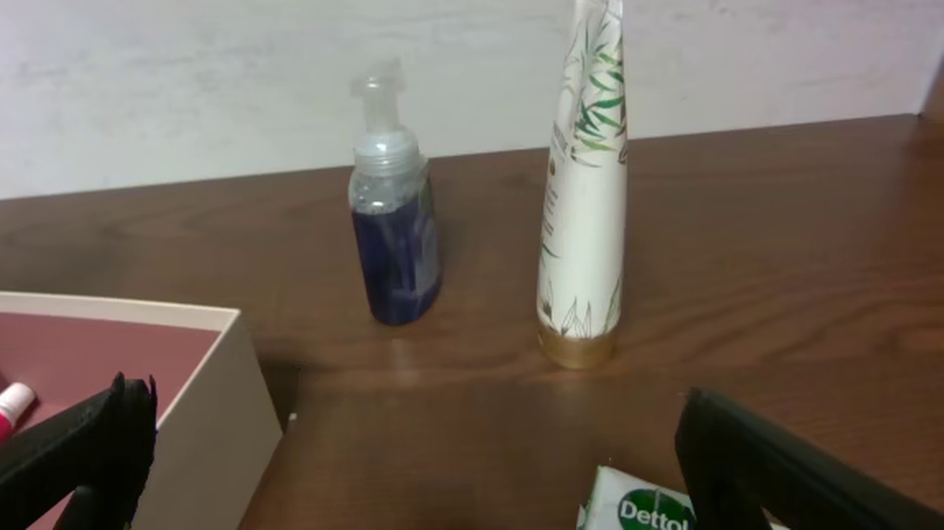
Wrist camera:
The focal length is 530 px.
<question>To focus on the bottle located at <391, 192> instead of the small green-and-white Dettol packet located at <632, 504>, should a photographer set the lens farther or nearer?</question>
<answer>Farther.</answer>
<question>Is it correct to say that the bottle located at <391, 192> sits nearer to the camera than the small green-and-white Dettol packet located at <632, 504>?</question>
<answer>No.</answer>
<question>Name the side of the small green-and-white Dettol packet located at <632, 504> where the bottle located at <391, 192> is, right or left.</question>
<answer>Left.</answer>
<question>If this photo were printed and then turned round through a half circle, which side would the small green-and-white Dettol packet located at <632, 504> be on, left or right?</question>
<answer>Left.</answer>
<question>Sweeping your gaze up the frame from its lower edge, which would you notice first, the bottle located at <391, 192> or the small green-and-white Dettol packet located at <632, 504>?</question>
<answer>The small green-and-white Dettol packet.</answer>
